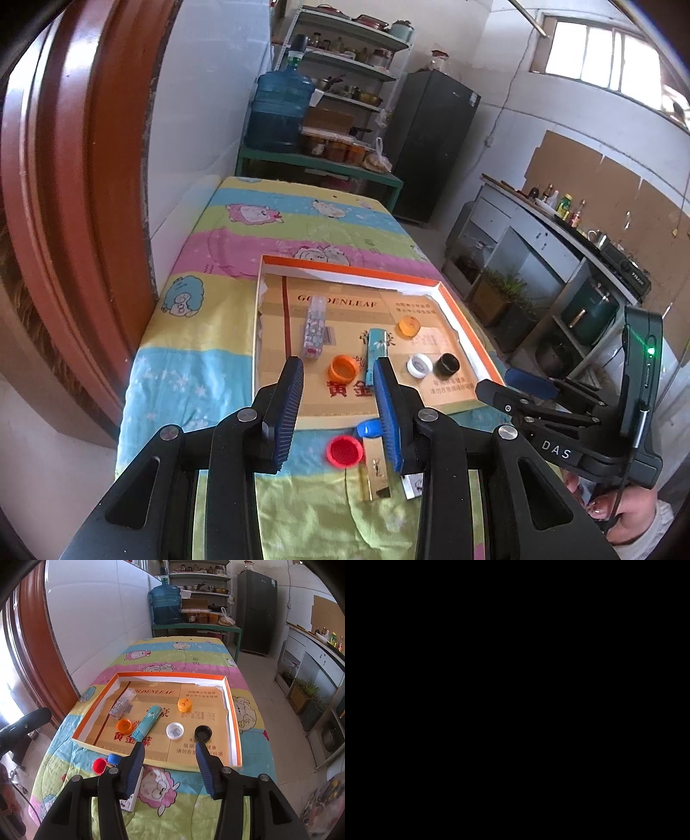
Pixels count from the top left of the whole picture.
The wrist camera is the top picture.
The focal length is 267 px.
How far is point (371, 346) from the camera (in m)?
0.302
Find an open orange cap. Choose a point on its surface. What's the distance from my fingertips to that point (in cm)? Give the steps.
Where the fingertips would meet: pixel (339, 364), depth ≈ 13.1 cm
Open orange cap: pixel (344, 367), depth ≈ 27.7 cm
Forward = object depth - fingertip depth = 27.7 - 13.1 = 14.6 cm
Right of the fingertips ≈ 0.5 cm
Down from the fingertips ≈ 4.3 cm
Distance = √(forward² + right² + down²) = √(14.6² + 0.5² + 4.3²) = 15.2 cm
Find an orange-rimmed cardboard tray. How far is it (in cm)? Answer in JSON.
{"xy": [345, 270], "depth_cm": 38.9}
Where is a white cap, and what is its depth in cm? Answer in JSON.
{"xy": [419, 366], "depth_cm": 31.0}
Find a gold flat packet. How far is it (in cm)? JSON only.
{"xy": [374, 472], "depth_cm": 18.5}
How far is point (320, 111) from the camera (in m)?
1.062
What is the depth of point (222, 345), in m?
0.254
